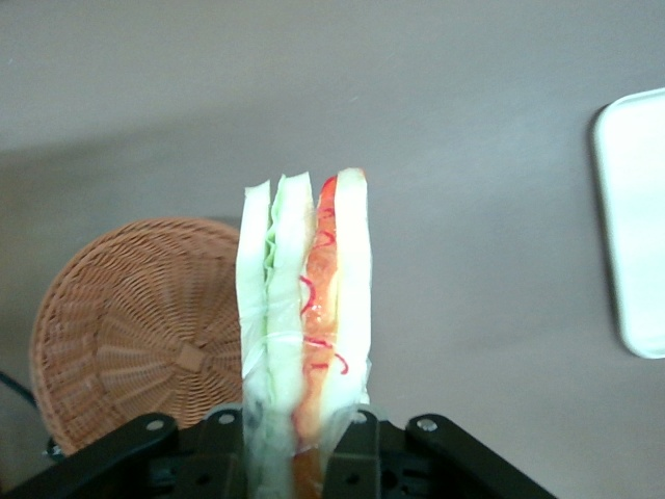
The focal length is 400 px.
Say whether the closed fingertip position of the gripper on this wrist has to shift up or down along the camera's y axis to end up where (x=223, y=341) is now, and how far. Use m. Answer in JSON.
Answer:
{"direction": "down", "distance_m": 0.037}

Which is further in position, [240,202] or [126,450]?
[240,202]

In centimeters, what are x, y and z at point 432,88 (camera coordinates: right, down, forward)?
(9.7, -16.6, 40.1)

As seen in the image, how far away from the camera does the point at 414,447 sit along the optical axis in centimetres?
10.9

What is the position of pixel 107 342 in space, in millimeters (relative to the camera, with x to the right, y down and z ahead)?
(-244, 94, 428)

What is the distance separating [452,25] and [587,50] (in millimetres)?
134

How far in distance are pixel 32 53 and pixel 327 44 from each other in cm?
30.4

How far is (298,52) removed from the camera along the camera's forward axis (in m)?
0.403

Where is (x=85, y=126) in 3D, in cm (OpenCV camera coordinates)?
(-26.1, -13.4, 41.9)

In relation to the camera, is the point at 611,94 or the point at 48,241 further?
the point at 48,241

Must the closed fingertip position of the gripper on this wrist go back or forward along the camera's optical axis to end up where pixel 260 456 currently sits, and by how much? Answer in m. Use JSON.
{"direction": "back", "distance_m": 0.053}

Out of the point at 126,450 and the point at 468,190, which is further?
the point at 468,190

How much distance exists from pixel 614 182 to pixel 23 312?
2.099 feet

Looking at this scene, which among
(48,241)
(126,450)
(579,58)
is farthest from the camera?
(48,241)

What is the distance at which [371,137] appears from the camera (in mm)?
409

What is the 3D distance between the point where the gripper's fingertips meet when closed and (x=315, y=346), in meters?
0.054

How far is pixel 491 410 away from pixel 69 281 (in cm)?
44.8

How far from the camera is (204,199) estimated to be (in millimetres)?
421

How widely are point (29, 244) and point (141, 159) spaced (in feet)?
0.516

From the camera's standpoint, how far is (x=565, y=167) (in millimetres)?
404

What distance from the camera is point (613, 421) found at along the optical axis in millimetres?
428

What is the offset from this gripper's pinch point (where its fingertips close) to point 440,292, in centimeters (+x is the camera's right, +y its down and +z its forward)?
(12.2, -1.3, 25.8)

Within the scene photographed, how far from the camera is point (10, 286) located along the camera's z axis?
0.440 m

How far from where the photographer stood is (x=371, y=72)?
40.2 cm

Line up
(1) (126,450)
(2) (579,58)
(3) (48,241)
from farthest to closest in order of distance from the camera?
(3) (48,241) > (2) (579,58) > (1) (126,450)

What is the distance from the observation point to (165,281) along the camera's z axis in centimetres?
41.5

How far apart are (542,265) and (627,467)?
0.786 ft
